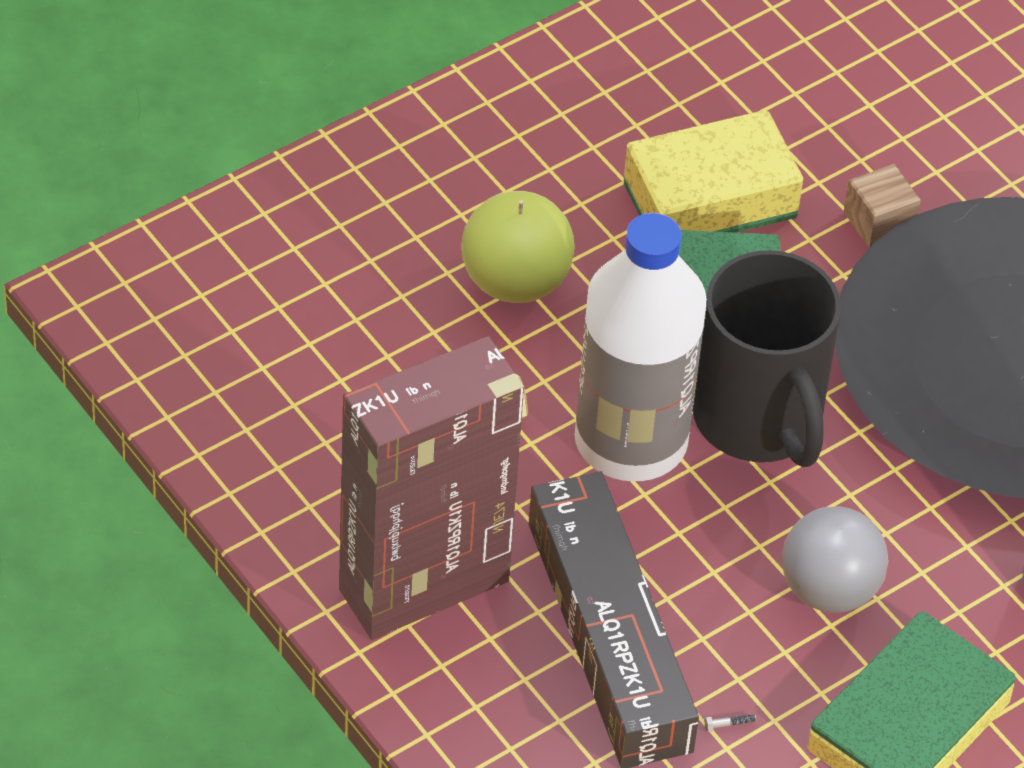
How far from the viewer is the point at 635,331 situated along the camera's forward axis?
2.29 m

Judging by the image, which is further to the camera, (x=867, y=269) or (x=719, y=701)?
(x=867, y=269)

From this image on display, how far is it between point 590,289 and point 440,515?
0.526ft

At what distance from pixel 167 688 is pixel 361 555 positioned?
84.6 cm

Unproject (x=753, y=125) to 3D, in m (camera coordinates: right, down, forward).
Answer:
(0.147, -0.157, 2.519)

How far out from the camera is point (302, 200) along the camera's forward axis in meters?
2.51

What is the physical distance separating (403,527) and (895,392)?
346 millimetres

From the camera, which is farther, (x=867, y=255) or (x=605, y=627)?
(x=867, y=255)

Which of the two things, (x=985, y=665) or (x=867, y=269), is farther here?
(x=867, y=269)

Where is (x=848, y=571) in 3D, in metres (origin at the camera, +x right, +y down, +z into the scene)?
(0.187, 0.104, 2.299)

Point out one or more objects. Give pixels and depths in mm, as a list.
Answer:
- sponge (716,175): 2492 mm
- bolt (728,721): 2286 mm

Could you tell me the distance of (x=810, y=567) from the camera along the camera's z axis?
2303mm

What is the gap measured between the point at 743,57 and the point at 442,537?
1.563 ft

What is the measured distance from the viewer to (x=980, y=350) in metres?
2.46

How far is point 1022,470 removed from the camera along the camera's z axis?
2.40 meters

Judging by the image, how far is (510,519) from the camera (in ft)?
7.53

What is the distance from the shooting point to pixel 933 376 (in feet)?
8.03

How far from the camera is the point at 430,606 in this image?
2320 millimetres
